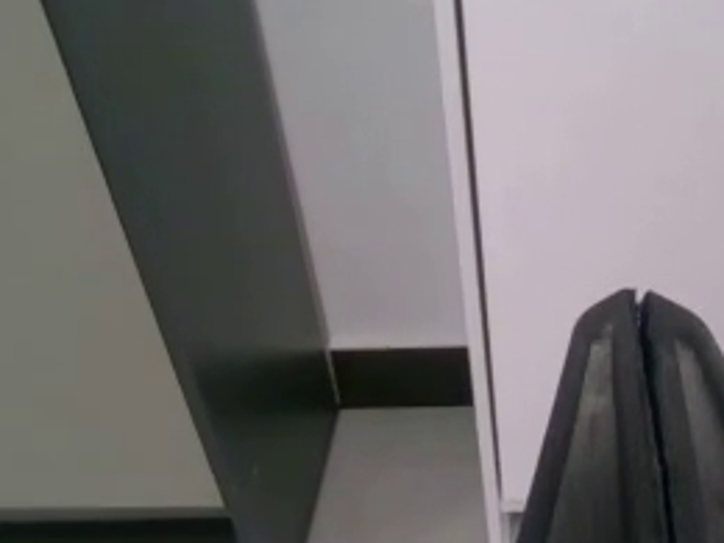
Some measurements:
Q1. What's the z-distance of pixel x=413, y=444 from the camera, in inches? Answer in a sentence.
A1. Along the camera's viewing axis, pixel x=413, y=444 is 33.0 inches out.

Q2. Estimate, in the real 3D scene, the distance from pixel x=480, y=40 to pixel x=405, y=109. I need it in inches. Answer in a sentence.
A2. The distance separating pixel x=480, y=40 and pixel x=405, y=109 is roughly 12.0 inches.

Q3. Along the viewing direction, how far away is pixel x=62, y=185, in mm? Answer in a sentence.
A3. Pixel x=62, y=185 has a depth from the camera of 509 millimetres.

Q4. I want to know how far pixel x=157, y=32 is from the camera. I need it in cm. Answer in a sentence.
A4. The estimated depth of pixel x=157, y=32 from the camera is 54.9 centimetres.

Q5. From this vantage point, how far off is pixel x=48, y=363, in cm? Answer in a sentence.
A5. The distance from the camera to pixel x=48, y=363 is 58.0 centimetres.

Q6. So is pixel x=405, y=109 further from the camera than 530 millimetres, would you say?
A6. Yes

